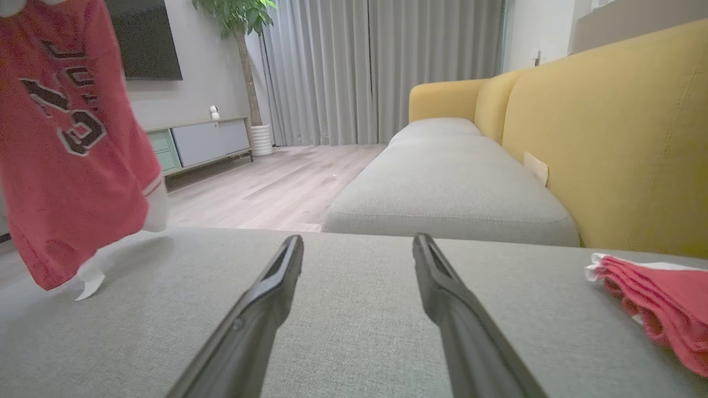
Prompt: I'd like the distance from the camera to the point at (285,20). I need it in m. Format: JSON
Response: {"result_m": 3.505}

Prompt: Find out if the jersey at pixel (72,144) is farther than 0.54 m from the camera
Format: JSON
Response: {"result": false}

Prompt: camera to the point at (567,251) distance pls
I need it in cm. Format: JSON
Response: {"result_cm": 35.9}

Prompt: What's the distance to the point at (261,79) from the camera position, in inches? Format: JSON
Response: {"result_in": 150.6}

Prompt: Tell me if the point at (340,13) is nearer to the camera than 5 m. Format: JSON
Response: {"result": true}

